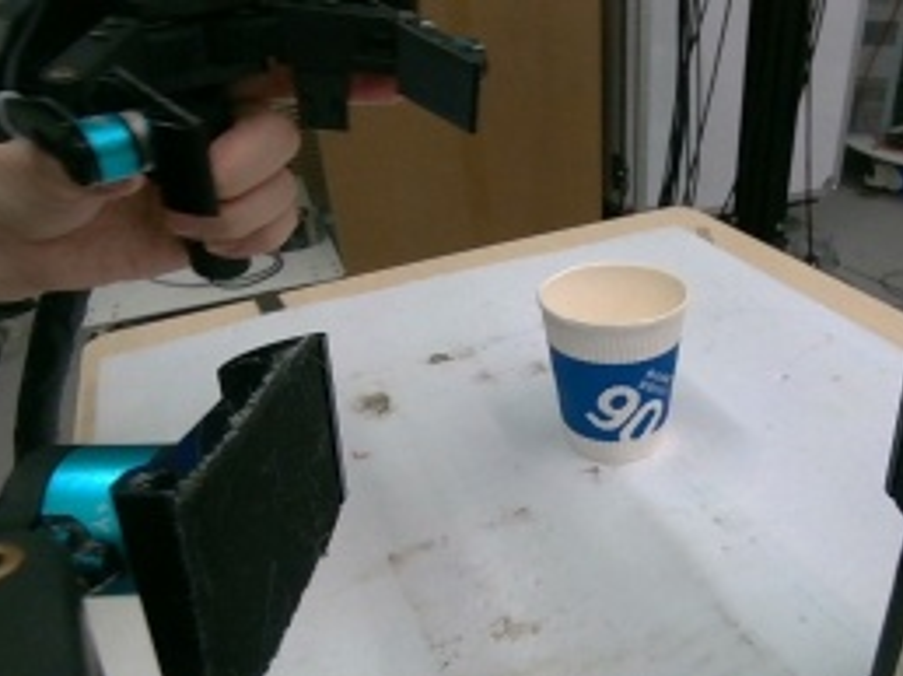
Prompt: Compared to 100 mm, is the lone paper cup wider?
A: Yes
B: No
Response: B

